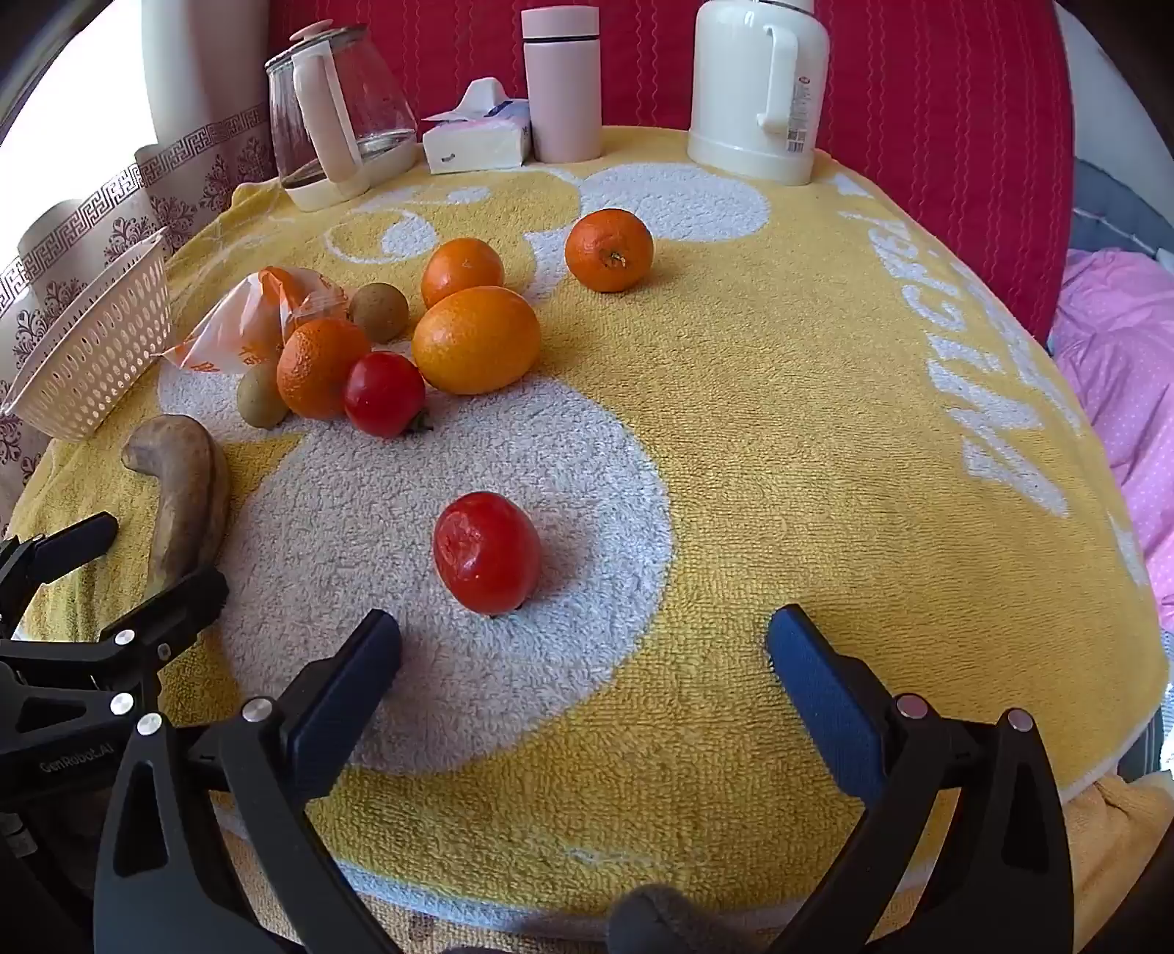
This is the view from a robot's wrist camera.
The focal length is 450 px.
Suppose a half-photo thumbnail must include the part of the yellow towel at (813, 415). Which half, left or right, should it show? right
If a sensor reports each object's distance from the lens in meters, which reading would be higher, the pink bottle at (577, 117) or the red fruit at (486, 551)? the pink bottle
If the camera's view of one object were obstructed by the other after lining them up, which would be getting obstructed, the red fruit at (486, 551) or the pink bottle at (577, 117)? the pink bottle
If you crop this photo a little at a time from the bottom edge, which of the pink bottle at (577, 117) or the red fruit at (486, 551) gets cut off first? the red fruit
